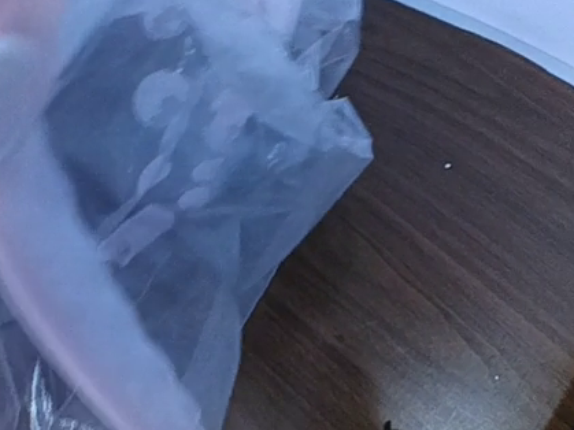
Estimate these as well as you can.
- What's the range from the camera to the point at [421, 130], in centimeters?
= 34.6
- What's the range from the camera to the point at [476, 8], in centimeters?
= 38.8
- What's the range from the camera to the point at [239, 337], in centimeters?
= 30.0
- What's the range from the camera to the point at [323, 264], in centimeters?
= 31.8
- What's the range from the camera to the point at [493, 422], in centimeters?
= 24.7
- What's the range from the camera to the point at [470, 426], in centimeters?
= 25.0
